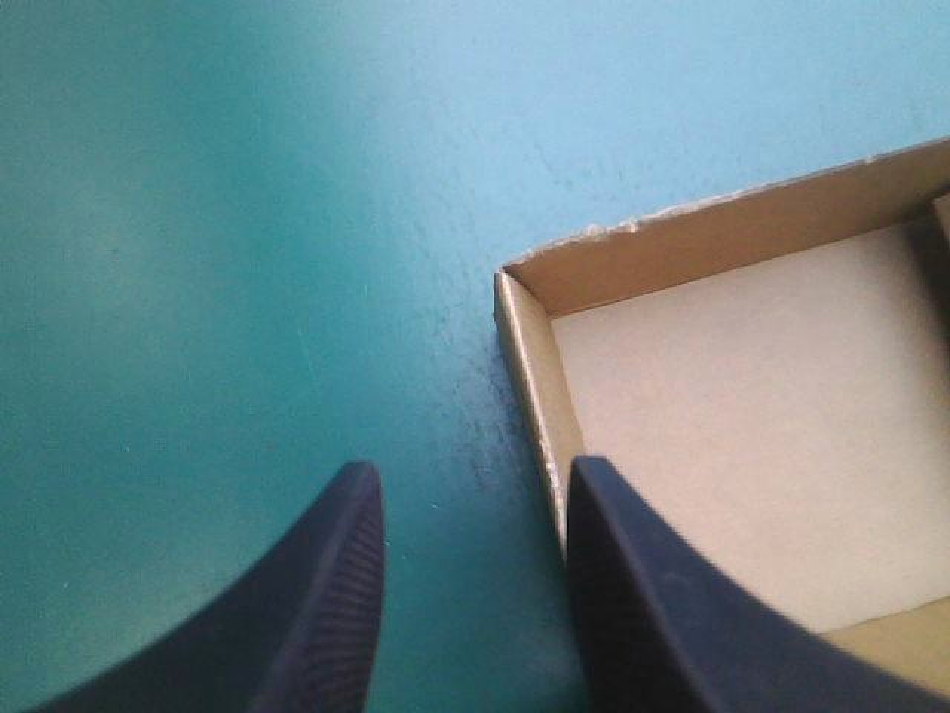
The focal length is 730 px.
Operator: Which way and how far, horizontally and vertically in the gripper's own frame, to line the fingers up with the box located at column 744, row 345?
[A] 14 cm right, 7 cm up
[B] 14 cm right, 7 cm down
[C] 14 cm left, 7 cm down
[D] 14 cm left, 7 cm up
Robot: [B] 14 cm right, 7 cm down
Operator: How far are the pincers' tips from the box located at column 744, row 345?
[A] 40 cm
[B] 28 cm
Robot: [B] 28 cm
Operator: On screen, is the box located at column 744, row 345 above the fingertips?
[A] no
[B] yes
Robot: [B] yes
